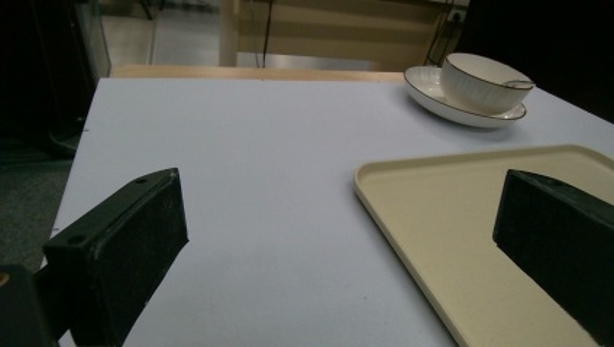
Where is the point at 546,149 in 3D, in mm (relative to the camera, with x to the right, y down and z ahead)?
(309, -31, 402)

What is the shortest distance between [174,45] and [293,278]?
2.666m

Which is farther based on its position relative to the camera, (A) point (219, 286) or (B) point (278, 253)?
(B) point (278, 253)

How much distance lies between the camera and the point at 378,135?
381 millimetres

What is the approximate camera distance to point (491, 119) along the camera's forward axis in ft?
1.329

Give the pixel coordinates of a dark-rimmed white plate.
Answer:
[426, 91]

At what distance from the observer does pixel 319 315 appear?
0.621 feet

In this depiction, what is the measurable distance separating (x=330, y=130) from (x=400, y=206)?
0.435 ft

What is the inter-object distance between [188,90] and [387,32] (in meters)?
1.589

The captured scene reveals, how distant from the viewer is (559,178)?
1.202 ft

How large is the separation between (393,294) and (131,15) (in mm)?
3468

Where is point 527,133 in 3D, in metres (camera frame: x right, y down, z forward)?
(0.327, -0.059, 0.462)

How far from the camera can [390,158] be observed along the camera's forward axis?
34.5 centimetres

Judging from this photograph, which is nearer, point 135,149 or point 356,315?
point 356,315

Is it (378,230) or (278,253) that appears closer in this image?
(278,253)

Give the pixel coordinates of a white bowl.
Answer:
(482, 80)

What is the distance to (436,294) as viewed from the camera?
0.200m

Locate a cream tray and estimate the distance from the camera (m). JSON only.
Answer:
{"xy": [448, 217], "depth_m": 0.274}

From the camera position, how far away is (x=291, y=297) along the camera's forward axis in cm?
19.6

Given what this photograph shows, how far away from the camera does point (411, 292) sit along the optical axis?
0.698ft
